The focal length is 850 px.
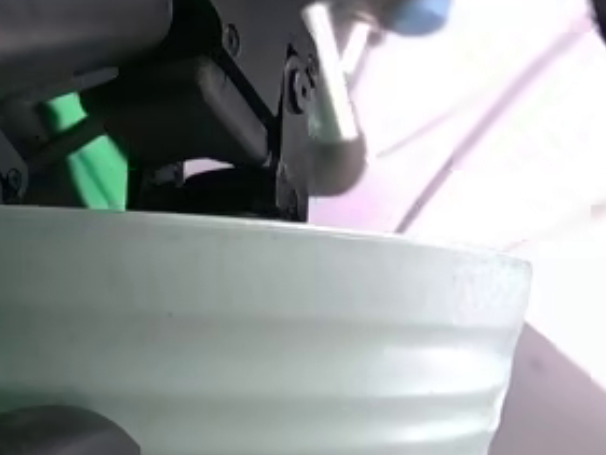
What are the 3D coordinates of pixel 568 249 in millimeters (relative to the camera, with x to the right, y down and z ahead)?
(657, 57, 2219)

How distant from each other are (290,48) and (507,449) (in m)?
1.451

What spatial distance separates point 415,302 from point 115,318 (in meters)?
0.042

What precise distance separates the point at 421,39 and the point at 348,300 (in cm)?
192.1

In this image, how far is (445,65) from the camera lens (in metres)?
2.001

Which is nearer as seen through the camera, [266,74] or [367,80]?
[266,74]

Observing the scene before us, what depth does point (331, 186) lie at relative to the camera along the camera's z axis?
5.258ft

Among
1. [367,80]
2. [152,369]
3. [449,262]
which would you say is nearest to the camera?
[152,369]

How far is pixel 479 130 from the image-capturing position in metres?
2.045

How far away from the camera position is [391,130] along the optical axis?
6.622 ft

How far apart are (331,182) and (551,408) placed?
0.560m

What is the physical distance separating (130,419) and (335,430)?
2.8cm

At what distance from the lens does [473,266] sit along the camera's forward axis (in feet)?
0.416

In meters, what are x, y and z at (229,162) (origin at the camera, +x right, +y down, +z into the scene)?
(-0.010, -0.009, 0.119)

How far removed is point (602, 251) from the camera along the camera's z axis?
224.6cm

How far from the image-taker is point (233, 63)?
106 millimetres

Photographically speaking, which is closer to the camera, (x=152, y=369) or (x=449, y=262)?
(x=152, y=369)

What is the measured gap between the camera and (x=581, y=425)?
1.455 m

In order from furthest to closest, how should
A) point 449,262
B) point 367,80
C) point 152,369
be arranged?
point 367,80 → point 449,262 → point 152,369

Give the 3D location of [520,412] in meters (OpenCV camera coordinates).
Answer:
(0.384, 0.333, 1.551)

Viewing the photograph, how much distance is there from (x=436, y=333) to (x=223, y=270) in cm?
3.5

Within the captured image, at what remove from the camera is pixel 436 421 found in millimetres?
123
